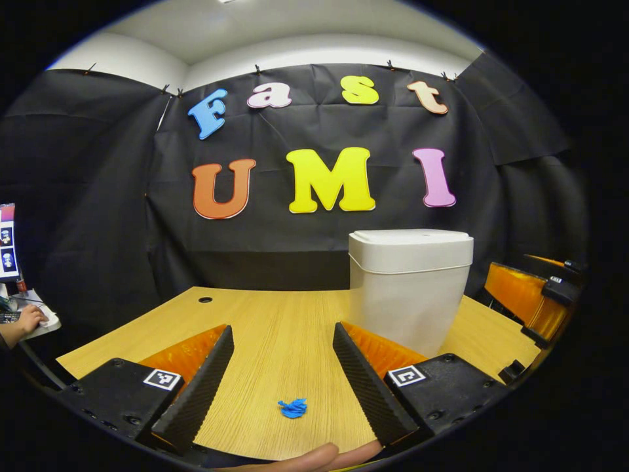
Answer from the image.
What distance is the spot at (x=199, y=137) from the camera at?
A. 77 cm
B. 53 cm
C. 24 cm
D. 36 cm
A.
For the log: distance between the spot at (x=355, y=99) and the spot at (x=177, y=326)?
A. 78 cm
B. 119 cm
B.
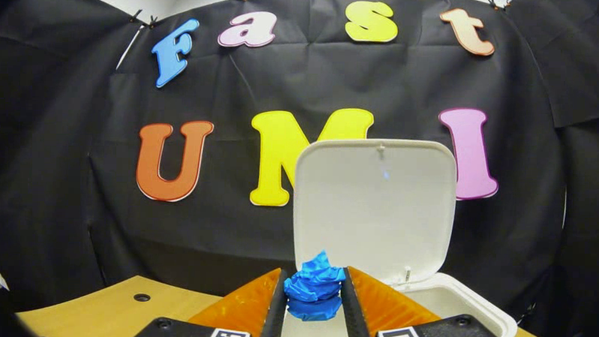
What distance is the crumpled paper near (x=313, y=287) from the camera at?
A. 7 cm
B. 12 cm
C. 20 cm
B.
For the log: distance between the crumpled paper near (x=313, y=287) and the bin near (x=479, y=313)?
A. 17 cm
B. 8 cm
A.
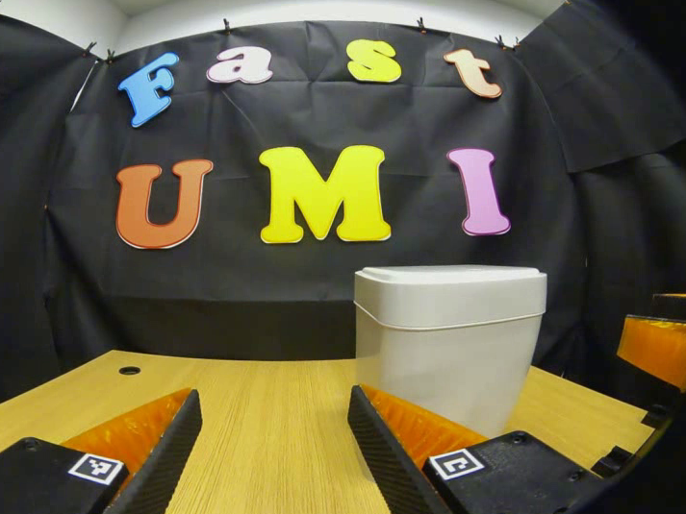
What distance is the spot at (x=357, y=94) from the camera at?
A. 82 cm
B. 636 cm
C. 322 cm
D. 163 cm
A.
For the log: distance between the wooden desk near (x=262, y=480) and the white garbage bin near (x=447, y=345)?
A. 41 cm
B. 27 cm
C. 61 cm
B.
